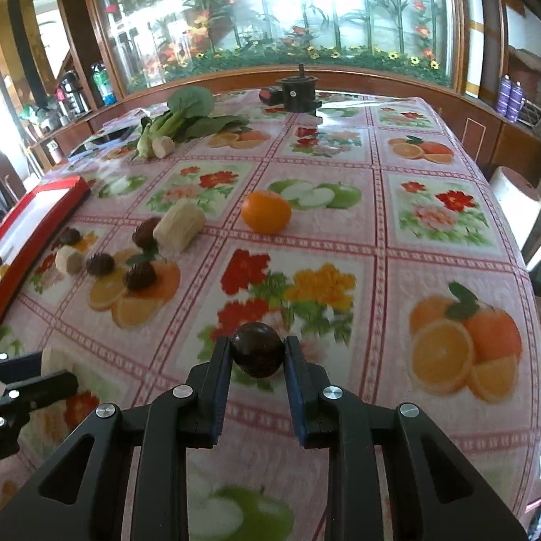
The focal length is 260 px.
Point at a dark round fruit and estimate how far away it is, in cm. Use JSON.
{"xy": [256, 349], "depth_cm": 10.9}
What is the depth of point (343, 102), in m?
0.367
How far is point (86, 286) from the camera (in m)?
0.191
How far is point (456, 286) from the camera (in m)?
0.130
